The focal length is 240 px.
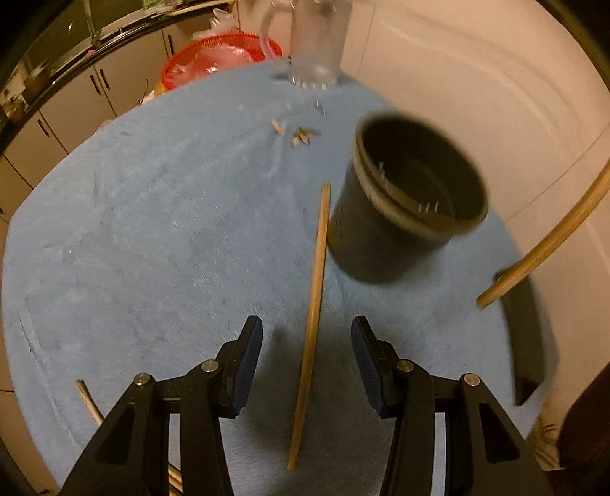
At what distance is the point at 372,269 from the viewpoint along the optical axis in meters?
0.14

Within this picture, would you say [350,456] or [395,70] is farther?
[395,70]

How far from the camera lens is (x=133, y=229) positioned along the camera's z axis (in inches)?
6.69

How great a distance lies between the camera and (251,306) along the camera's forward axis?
6.26 inches

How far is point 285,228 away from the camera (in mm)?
184

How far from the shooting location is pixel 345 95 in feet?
0.89

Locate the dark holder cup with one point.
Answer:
(412,198)

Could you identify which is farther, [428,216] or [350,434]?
[350,434]

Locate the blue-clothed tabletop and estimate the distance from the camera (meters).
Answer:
(152, 228), 0.172 meters

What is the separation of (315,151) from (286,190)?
60mm

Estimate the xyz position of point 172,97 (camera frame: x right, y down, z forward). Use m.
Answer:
(-0.202, -0.252, 0.250)

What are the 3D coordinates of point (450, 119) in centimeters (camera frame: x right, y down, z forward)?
(25.2, -24.5, 28.9)

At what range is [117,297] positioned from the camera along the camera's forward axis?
14.7cm

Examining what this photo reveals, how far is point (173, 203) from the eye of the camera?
18.2 cm

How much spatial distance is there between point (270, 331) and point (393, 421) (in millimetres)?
116

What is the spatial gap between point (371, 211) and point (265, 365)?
0.384 feet

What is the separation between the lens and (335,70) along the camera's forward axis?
259 mm

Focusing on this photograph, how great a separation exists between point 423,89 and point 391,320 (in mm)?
405

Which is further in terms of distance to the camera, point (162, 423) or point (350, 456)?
point (350, 456)
